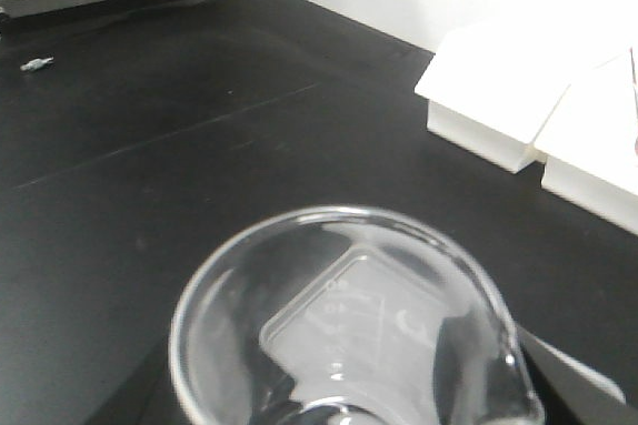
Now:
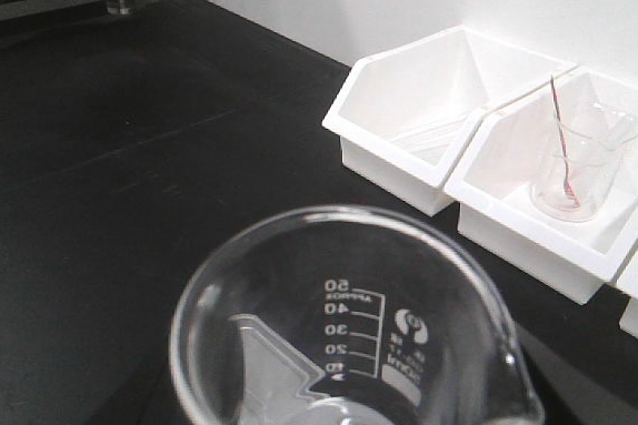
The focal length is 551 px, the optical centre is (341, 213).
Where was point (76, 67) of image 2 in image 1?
[171, 43]
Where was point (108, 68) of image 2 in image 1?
[200, 45]
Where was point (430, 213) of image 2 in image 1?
[514, 170]
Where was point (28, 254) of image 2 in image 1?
[172, 195]
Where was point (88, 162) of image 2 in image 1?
[202, 124]
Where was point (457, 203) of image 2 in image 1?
[541, 160]
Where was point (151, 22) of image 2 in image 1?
[229, 6]
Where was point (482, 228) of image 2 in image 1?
[567, 179]
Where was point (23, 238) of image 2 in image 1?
[164, 182]
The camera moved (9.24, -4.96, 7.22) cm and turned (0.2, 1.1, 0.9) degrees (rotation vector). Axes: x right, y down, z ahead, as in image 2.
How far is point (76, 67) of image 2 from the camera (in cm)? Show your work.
Match in image 1: (171, 43)
Lens distortion: small
Without the rotation = (171, 43) rotated by (-0.2, -1.1, -0.9) degrees = (157, 47)
Shift in x = 157 - 76 = 81 px
Pixels from centre = 157 - 341 = -184 px
Depth = (focal length * move right - pixels from centre * move ahead) / shift = (551 * 9.24 - (-184) * 7.22) / 81 = (5091.24 - (-1328.48)) / 81 = 6419.72 / 81 = 79.3 cm
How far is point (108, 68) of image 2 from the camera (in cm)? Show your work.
Match in image 1: (200, 45)
Lens distortion: small
Without the rotation = (200, 45) rotated by (-0.2, -1.1, -0.9) degrees = (186, 49)
Shift in x = 186 - 108 = 78 px
Pixels from centre = 186 - 341 = -155 px
Depth = (focal length * move right - pixels from centre * move ahead) / shift = (551 * 9.24 - (-155) * 7.22) / 78 = (5091.24 - (-1119.1)) / 78 = 6210.34 / 78 = 79.6 cm
